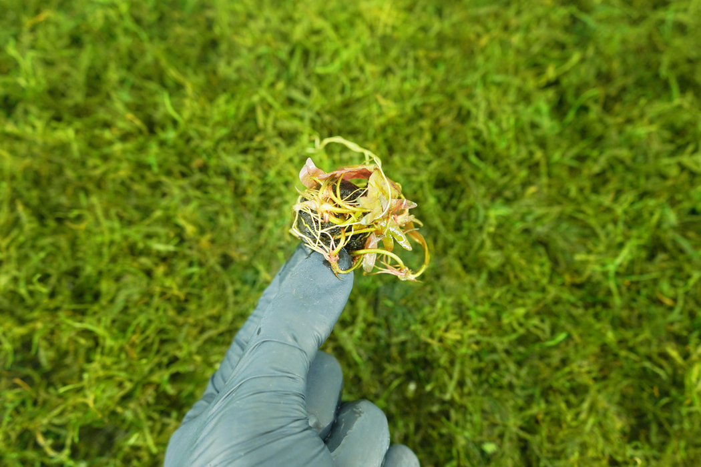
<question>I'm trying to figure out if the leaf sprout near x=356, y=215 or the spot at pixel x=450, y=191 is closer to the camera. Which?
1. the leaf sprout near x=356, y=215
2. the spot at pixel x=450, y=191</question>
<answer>1</answer>
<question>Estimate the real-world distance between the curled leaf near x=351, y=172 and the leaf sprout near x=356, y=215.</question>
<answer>0.7 inches.</answer>
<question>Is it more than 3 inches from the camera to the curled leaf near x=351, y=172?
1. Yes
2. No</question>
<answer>1</answer>
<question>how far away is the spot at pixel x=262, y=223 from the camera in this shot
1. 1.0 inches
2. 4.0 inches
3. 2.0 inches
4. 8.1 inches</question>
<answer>4</answer>
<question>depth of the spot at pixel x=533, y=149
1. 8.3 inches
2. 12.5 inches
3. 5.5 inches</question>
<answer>1</answer>
